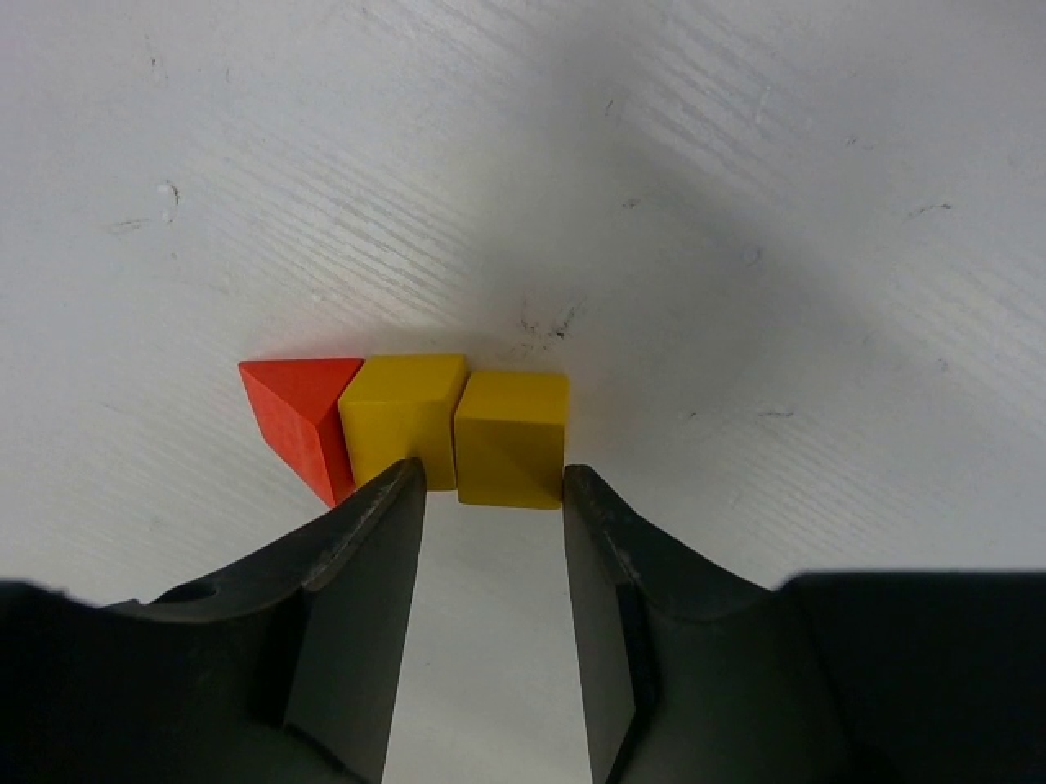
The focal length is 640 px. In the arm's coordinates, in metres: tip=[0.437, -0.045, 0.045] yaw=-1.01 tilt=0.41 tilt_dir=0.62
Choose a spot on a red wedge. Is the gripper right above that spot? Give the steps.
Red wedge: pixel (303, 417)
Spot straight below the gripper: (492, 474)
Gap right in the picture ≈ -0.042 m
Gap up in the picture ≈ 0.017 m
Picture right, in the arm's axes = (cos(yaw), sin(yaw)) = (cos(-1.01), sin(-1.01)) = (0.532, -0.847)
Picture up, in the arm's axes = (-sin(yaw), cos(yaw)) = (0.847, 0.532)
Move = gap right × picture right + gap up × picture up = -0.042 × (0.532, -0.847) + 0.017 × (0.847, 0.532) = (-0.008, 0.045) m
New position = tip + move = (0.437, -0.045) + (-0.008, 0.045) = (0.429, 0.000) m
Distance to move = √((-0.008)² + 0.045²) = 0.046 m
Lined up (within 0.02 m)? 0.046 ≥ 0.02, so no
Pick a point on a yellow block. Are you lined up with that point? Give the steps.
Yellow block: pixel (404, 417)
Spot straight below the gripper: (492, 474)
Gap right in the picture ≈ -0.019 m
Gap up in the picture ≈ 0.017 m
Picture right, in the arm's axes = (cos(yaw), sin(yaw)) = (cos(-1.01), sin(-1.01)) = (0.532, -0.847)
Picture up, in the arm's axes = (-sin(yaw), cos(yaw)) = (0.847, 0.532)
Move = gap right × picture right + gap up × picture up = -0.019 × (0.532, -0.847) + 0.017 × (0.847, 0.532) = (0.004, 0.025) m
New position = tip + move = (0.437, -0.045) + (0.004, 0.025) = (0.441, -0.020) m
Distance to move = √(0.004² + 0.025²) = 0.025 m
Lined up (within 0.02 m)? 0.025 ≥ 0.02, so no
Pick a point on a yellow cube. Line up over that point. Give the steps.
Yellow cube: pixel (512, 435)
Spot straight below the gripper: (492, 474)
Gap right in the picture ≈ 0.005 m
Gap up in the picture ≈ 0.013 m
Picture right, in the arm's axes = (cos(yaw), sin(yaw)) = (cos(-1.01), sin(-1.01)) = (0.532, -0.847)
Picture up, in the arm's axes = (-sin(yaw), cos(yaw)) = (0.847, 0.532)
Move = gap right × picture right + gap up × picture up = 0.005 × (0.532, -0.847) + 0.013 × (0.847, 0.532) = (0.014, 0.003) m
New position = tip + move = (0.437, -0.045) + (0.014, 0.003) = (0.451, -0.042) m
Distance to move = √(0.014² + 0.003²) = 0.014 m
Lined up before moving (within 0.02 m)? 0.014 < 0.02, so yes
